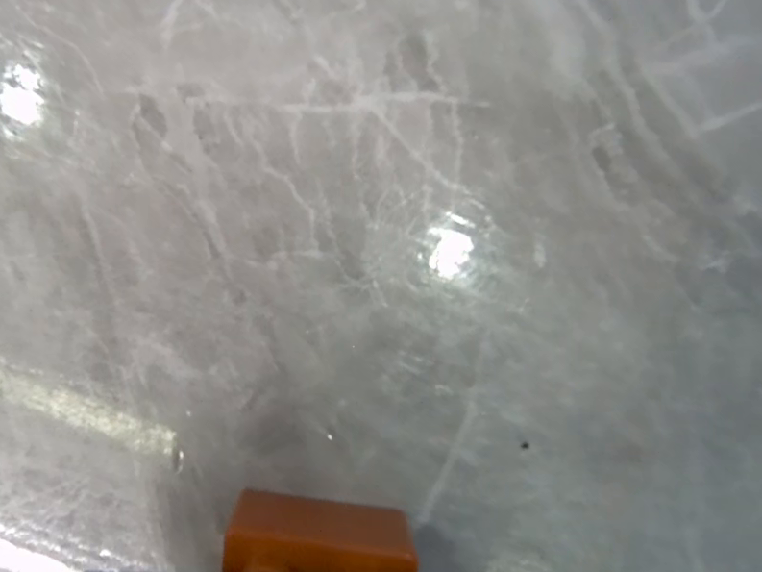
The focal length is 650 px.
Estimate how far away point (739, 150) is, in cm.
11.7
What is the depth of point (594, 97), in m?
0.12
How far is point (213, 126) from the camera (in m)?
0.12
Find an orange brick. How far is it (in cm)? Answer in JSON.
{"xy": [308, 538], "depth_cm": 10.7}
